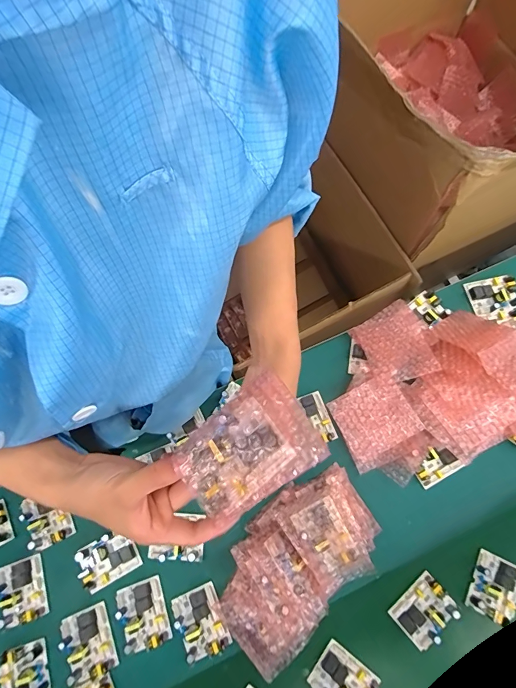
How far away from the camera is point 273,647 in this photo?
0.496m

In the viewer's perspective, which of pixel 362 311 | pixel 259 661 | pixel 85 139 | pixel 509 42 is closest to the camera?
pixel 85 139

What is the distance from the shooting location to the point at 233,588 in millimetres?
509

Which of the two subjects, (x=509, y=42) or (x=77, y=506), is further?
(x=509, y=42)

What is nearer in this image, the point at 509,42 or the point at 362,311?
the point at 362,311

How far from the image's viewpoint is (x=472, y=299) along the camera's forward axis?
26.29 inches

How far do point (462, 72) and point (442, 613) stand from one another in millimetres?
1180

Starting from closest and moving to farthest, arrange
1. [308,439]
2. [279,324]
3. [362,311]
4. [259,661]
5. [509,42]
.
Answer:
1. [308,439]
2. [279,324]
3. [259,661]
4. [362,311]
5. [509,42]

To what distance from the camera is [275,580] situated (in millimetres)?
462

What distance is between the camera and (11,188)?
16.1cm

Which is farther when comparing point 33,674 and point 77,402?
point 33,674

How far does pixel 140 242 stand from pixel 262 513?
45.0 centimetres

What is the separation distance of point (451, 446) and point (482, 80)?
98.8cm

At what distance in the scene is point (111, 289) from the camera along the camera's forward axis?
271 mm

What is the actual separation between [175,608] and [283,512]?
215 mm

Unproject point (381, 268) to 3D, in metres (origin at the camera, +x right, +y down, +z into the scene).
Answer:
(0.276, -0.168, 0.837)

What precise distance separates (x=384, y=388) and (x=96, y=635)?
547 millimetres

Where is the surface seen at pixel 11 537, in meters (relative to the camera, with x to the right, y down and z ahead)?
(-0.376, 0.295, 0.572)

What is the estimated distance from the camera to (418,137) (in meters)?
0.548

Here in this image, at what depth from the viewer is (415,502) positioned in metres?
0.589

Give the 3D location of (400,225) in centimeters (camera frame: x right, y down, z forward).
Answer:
(25.8, -21.4, 67.8)

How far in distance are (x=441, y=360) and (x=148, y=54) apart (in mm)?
563

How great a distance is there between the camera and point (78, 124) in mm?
180
